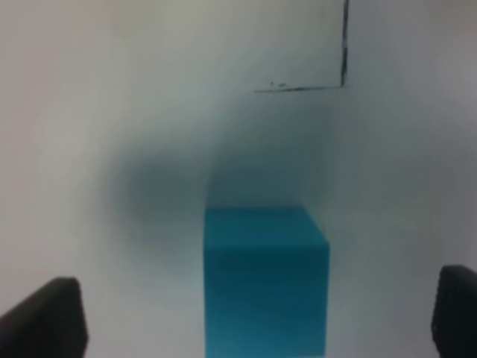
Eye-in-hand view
[request] Distance the end effector must still advance to draw even with the sky-blue cube at (264, 268)?
[reply] About 1.9 centimetres
[request] Left/right offset of the sky-blue cube at (264, 268) with respect to the end effector?
[reply] Right: 0.6 centimetres
